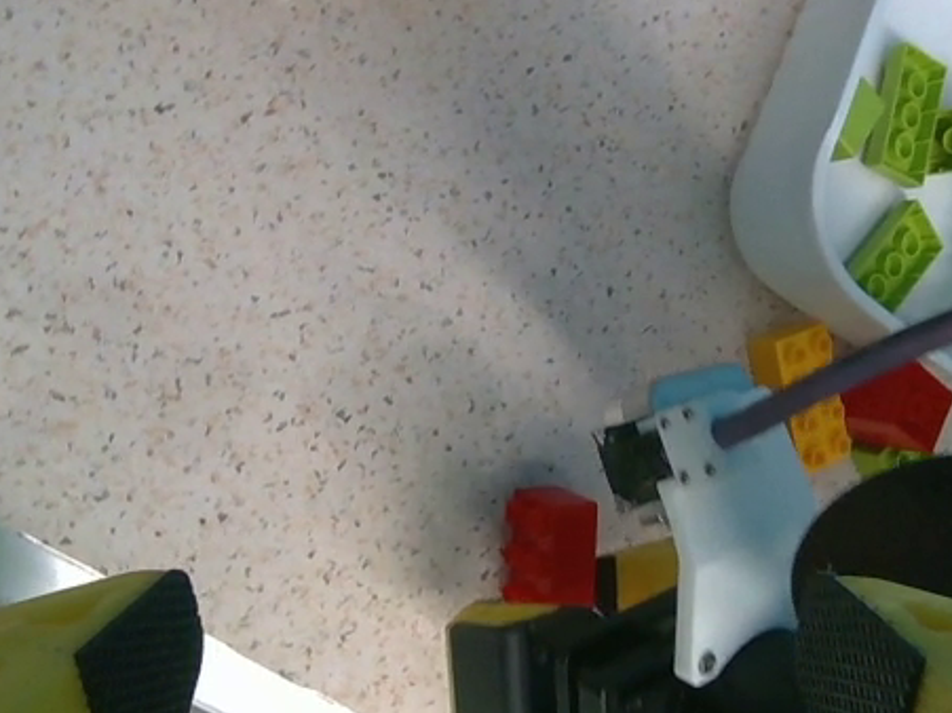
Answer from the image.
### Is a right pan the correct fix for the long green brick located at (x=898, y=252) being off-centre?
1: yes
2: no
1

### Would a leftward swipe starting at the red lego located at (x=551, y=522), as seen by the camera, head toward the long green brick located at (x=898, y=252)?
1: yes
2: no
2

